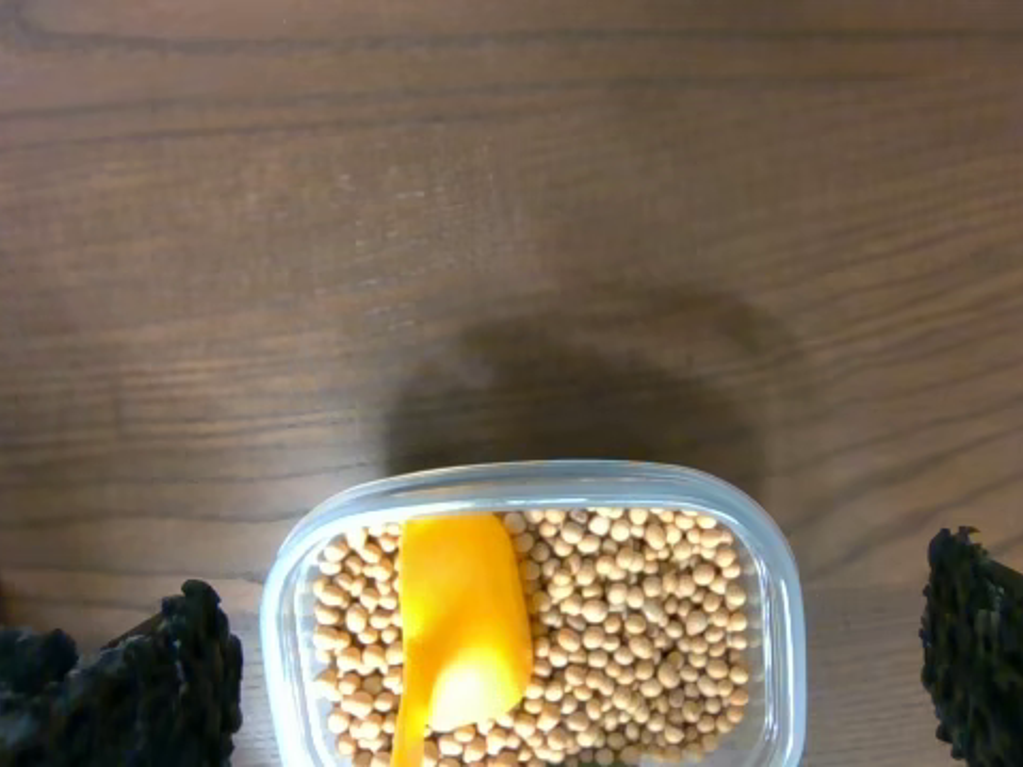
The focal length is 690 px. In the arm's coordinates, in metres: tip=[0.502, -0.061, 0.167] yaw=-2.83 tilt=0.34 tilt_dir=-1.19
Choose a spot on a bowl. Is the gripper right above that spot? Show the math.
Bowl: at (501, 488)
Where the gripper would land: (564, 468)
Error right in the image ≈ -0.019 m
Error up in the image ≈ -0.006 m
Image right, in the arm's axes = (cos(yaw), sin(yaw)) = (cos(-2.83), sin(-2.83)) = (-0.952, -0.307)
Image up, in the arm's axes = (-sin(yaw), cos(yaw)) = (0.307, -0.952)
Move = error right × image right + error up × image up = -0.019 × (-0.952, -0.307) + (-0.006) × (0.307, -0.952) = (0.016, 0.012) m
New position = tip + move = (0.502, -0.061) + (0.016, 0.012) = (0.518, -0.049) m
Distance to move = √(0.016² + 0.012²) = 0.02000 m
Lined up (within 0.02 m)? 0.02000 ≥ 0.02, so no
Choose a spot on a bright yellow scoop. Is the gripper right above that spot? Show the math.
Bright yellow scoop: at (463, 610)
Where the gripper would land: (564, 468)
Error right in the image ≈ -0.028 m
Error up in the image ≈ -0.039 m
Image right, in the arm's axes = (cos(yaw), sin(yaw)) = (cos(-2.83), sin(-2.83)) = (-0.952, -0.307)
Image up, in the arm's axes = (-sin(yaw), cos(yaw)) = (0.307, -0.952)
Move = error right × image right + error up × image up = -0.028 × (-0.952, -0.307) + (-0.039) × (0.307, -0.952) = (0.015, 0.046) m
New position = tip + move = (0.502, -0.061) + (0.015, 0.046) = (0.517, -0.015) m
Distance to move = √(0.015² + 0.046²) = 0.048 m
Lined up (within 0.02 m)? 0.048 ≥ 0.02, so no
